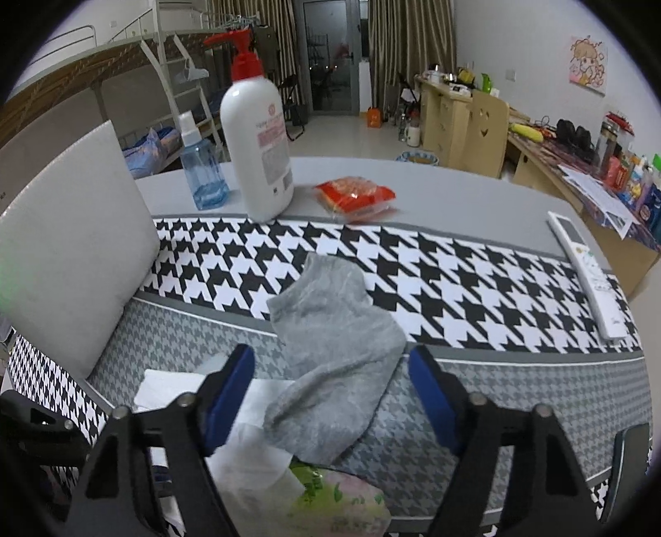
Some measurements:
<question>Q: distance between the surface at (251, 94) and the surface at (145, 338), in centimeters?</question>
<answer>22.6 centimeters</answer>
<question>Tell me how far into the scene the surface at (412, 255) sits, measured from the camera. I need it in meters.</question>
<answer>0.213 meters</answer>
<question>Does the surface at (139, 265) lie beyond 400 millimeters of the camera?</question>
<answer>nope</answer>
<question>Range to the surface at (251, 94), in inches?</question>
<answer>6.4 inches</answer>
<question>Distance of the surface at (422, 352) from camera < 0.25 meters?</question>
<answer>yep</answer>
